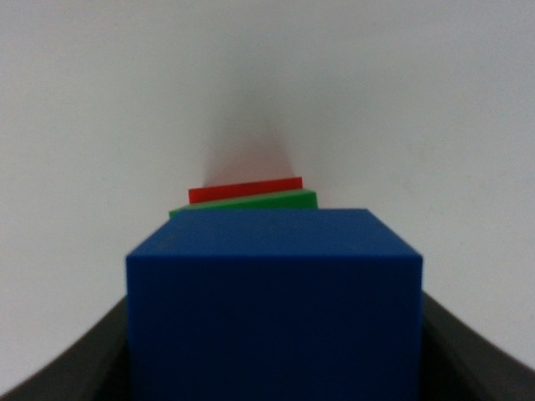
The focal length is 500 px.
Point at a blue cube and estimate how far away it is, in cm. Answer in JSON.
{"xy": [273, 299], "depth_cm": 9.5}
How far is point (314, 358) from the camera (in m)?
0.10
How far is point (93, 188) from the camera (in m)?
0.25
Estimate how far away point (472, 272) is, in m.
0.26
